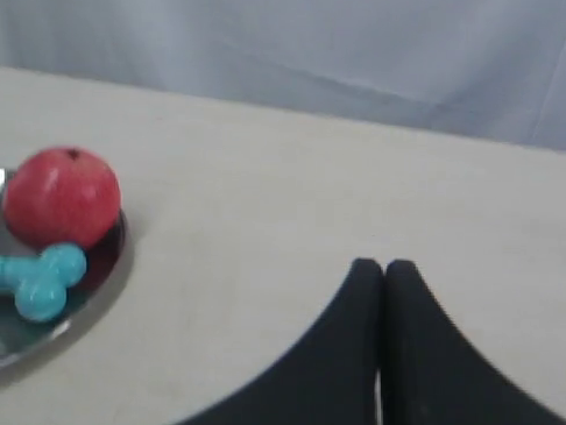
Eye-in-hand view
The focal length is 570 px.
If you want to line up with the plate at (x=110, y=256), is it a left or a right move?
left
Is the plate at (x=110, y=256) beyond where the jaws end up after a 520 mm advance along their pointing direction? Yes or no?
no
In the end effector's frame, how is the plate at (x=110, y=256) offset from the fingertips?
left 0.203 m; down 0.158 m; forward 0.300 m
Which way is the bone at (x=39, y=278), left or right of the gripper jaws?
left
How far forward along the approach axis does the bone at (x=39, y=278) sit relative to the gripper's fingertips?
0.244 m
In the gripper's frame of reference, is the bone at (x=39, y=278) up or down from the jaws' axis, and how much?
down 0.142 m
